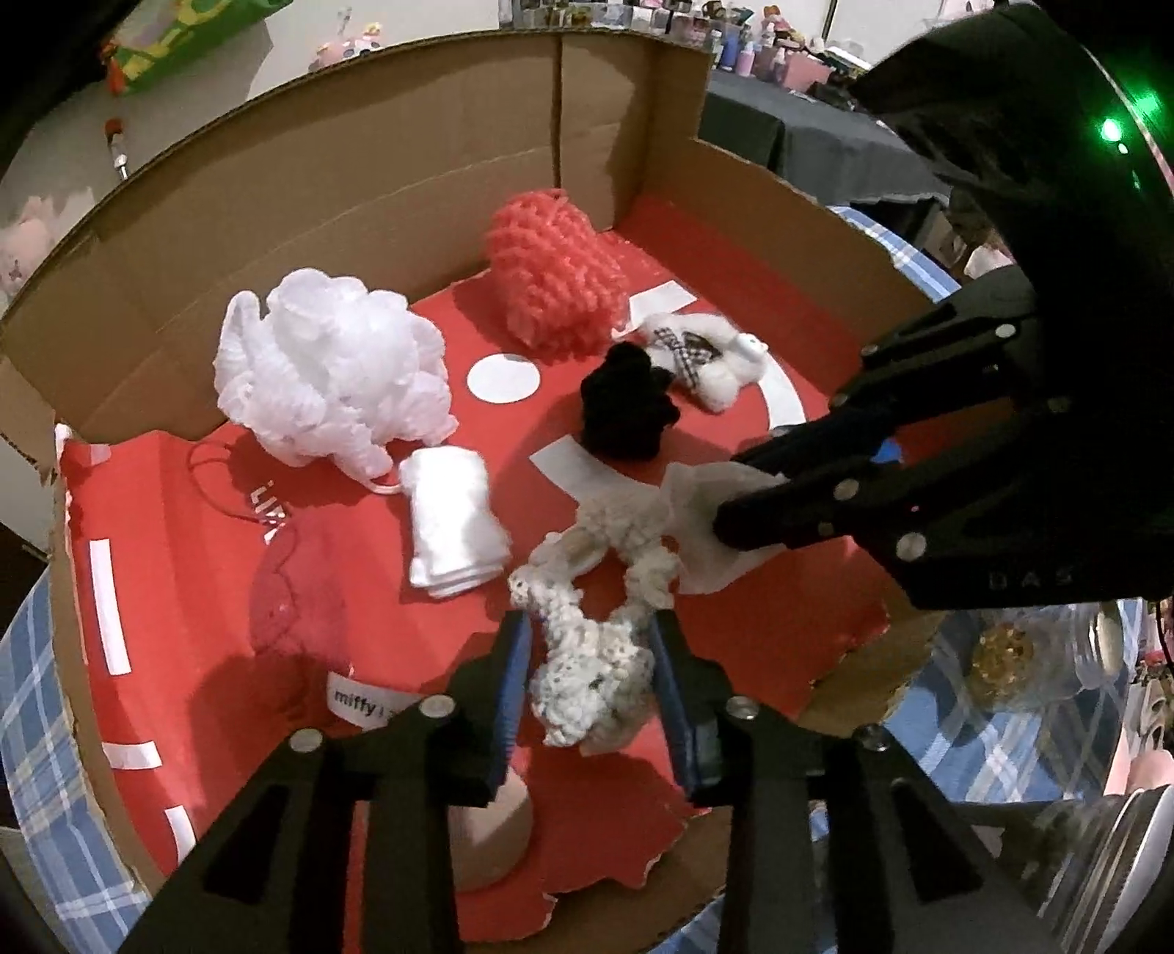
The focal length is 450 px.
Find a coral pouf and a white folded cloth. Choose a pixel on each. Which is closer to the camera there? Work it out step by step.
Coral pouf: at (557, 272), depth ≈ 16.7 cm
White folded cloth: at (453, 521), depth ≈ 13.7 cm
Comparison: 13.7 < 16.7
Closer to the camera: white folded cloth
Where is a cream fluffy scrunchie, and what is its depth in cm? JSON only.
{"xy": [596, 660], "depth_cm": 11.4}
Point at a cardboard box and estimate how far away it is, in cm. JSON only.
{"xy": [412, 145], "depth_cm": 13.5}
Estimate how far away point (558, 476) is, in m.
0.168
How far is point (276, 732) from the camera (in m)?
0.116
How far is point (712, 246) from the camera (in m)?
0.222
